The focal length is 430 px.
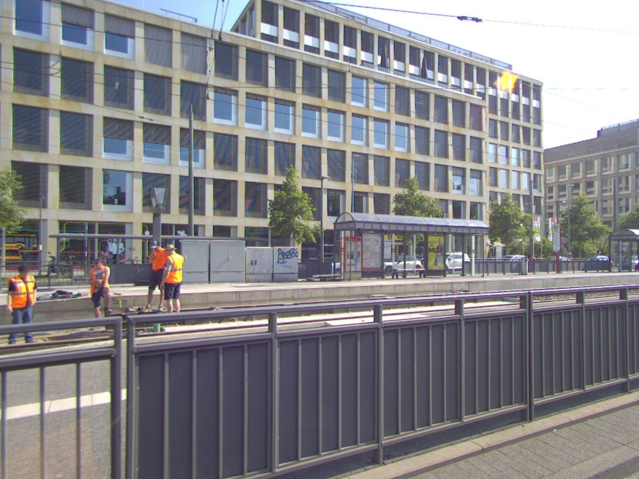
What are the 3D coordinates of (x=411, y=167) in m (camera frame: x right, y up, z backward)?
(9.94, 7.42, -45.71)

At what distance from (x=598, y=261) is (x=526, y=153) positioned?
46.7 metres

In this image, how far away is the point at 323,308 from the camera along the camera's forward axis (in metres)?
12.0

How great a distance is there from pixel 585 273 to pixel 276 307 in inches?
740

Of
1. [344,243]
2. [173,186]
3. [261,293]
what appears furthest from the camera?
[173,186]

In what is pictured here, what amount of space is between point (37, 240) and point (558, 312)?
32.2m

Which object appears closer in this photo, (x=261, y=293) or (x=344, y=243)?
(x=261, y=293)

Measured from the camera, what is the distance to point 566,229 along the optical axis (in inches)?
1959

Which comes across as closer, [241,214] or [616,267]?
[616,267]

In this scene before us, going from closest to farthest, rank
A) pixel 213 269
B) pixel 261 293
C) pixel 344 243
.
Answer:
pixel 261 293 → pixel 213 269 → pixel 344 243

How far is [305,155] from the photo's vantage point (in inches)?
1555

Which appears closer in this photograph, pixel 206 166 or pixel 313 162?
pixel 206 166

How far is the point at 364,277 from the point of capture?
17.4 meters

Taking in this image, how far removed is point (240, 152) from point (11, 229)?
1717 cm

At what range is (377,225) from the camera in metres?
21.2

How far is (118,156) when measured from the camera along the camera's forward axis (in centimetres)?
3192

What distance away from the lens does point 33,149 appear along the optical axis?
96.4ft

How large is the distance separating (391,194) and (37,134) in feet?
89.8

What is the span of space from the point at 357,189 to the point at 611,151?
59221mm

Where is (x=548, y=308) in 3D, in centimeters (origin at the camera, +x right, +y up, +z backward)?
(459, -132, -846)

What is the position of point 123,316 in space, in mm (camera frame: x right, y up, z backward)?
(-4358, -1642, -9527)

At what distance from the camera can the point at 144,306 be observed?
36.0 feet

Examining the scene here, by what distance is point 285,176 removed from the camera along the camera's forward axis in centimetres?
3131
